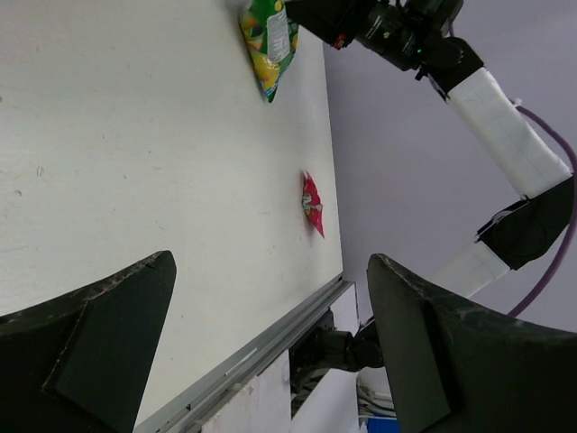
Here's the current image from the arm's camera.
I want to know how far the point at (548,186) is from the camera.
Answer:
Roughly 43.6 cm.
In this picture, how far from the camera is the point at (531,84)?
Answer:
Roughly 68.8 cm.
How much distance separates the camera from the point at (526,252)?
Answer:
Roughly 44.0 cm.
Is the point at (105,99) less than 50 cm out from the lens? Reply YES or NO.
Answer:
YES.
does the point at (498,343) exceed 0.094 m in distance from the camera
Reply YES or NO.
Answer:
NO.
